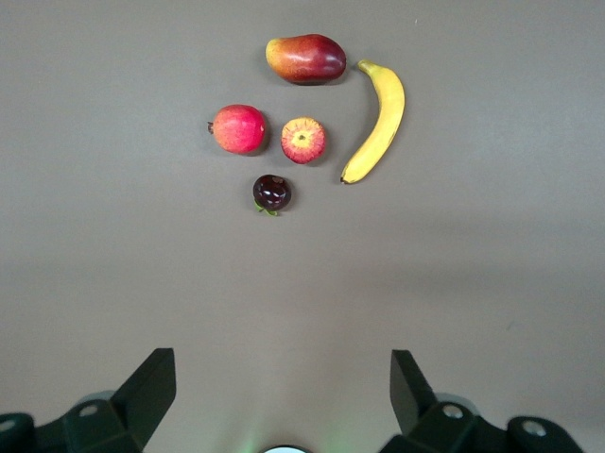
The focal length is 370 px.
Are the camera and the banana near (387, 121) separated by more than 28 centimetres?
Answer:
yes
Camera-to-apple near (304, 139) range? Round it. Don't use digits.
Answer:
fifty-four centimetres
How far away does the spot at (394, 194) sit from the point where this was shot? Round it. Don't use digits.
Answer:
sixty-one centimetres
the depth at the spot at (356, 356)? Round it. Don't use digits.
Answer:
sixty-six centimetres
